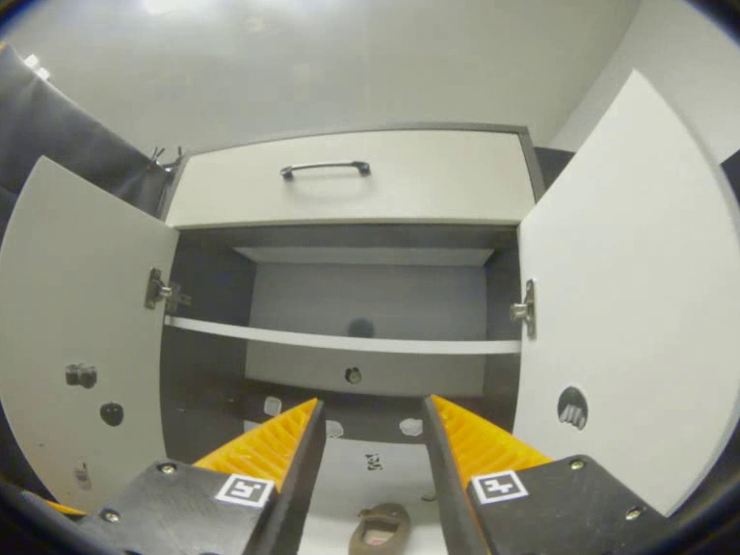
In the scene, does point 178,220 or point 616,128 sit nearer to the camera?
point 616,128

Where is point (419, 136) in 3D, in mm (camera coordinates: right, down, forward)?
(67, -215, 374)

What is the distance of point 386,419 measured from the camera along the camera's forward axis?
56.0 centimetres

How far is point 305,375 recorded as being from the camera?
2.000 ft

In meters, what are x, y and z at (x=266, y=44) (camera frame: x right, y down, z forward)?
(-0.566, -1.417, 1.146)

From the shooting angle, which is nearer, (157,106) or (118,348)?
(118,348)

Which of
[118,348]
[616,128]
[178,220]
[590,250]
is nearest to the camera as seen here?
[616,128]

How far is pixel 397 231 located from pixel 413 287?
0.269m

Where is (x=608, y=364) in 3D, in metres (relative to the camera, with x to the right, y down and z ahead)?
(0.147, 0.062, 0.143)

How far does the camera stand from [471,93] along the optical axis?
158.5 centimetres

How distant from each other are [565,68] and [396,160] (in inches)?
76.17

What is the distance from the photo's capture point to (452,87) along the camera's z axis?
5.070 ft

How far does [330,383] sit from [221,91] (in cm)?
194.3

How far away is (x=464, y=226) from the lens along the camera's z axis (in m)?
0.338

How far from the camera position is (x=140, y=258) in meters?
0.324

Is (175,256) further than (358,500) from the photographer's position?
No

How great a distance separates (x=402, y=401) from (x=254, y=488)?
0.555 meters

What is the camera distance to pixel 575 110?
1512 mm

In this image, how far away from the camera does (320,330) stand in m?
0.619

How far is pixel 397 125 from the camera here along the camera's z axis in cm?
38.6

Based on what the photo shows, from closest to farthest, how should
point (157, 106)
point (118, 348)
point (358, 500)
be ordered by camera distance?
point (118, 348) → point (358, 500) → point (157, 106)

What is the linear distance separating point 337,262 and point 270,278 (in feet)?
0.530

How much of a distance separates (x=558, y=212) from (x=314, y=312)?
0.512 m
